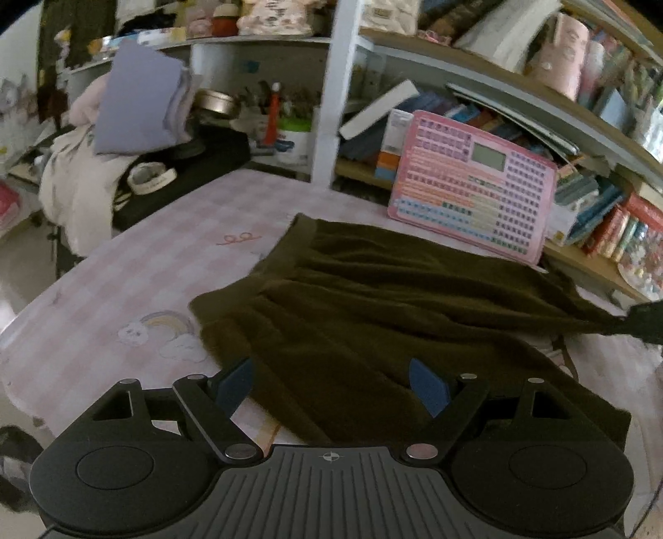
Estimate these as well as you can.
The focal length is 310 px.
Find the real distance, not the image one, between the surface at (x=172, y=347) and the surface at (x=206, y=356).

3.6 centimetres

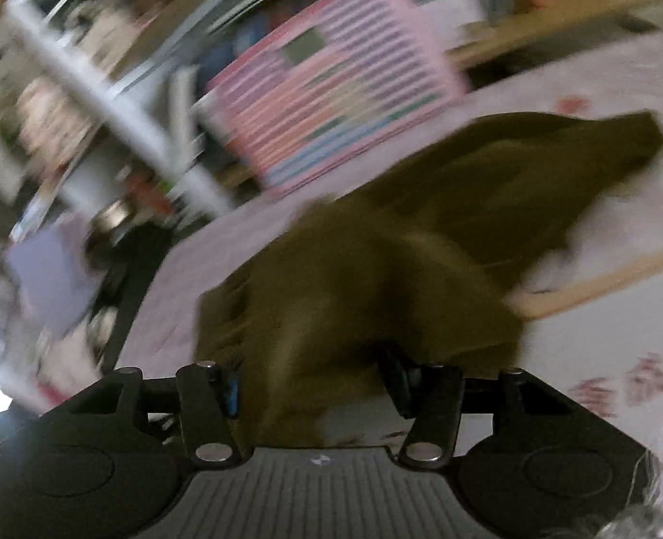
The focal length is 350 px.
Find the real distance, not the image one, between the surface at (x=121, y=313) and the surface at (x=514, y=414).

68.4 centimetres

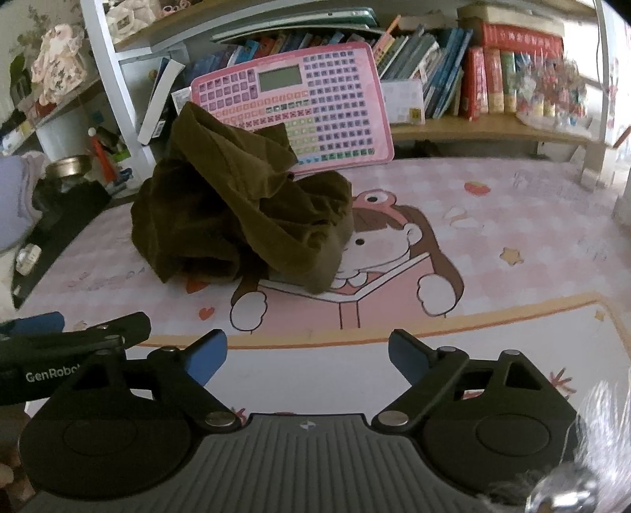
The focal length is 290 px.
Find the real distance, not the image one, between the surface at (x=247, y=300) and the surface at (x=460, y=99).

51.1 centimetres

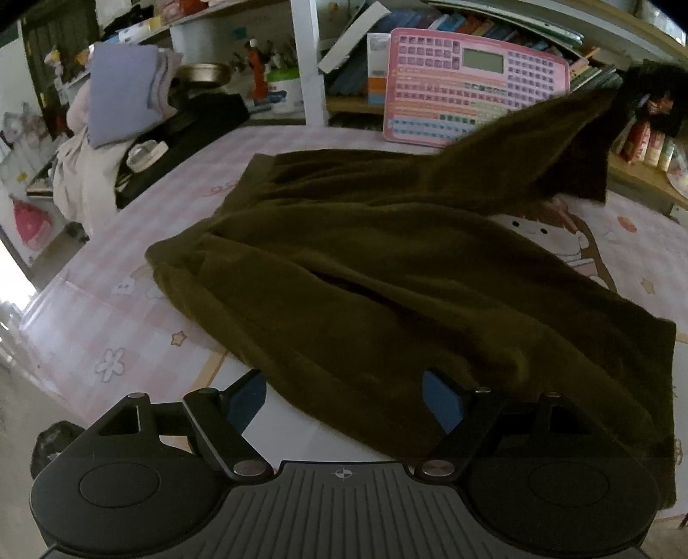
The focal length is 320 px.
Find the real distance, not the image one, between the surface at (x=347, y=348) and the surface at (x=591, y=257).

30.1 centimetres

